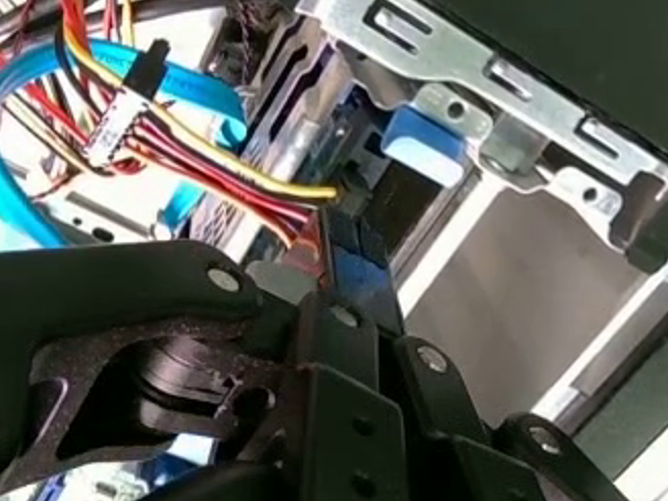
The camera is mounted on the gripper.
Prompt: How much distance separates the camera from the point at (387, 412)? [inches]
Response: It's 4.0 in away.

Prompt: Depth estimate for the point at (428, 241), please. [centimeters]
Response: 18.3 cm.

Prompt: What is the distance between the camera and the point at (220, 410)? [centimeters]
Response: I'd estimate 11.5 cm.

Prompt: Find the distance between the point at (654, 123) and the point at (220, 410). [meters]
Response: That's roughly 0.098 m.

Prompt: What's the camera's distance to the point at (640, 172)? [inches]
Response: Roughly 6.5 in from the viewpoint.

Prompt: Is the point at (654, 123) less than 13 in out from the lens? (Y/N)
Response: Y

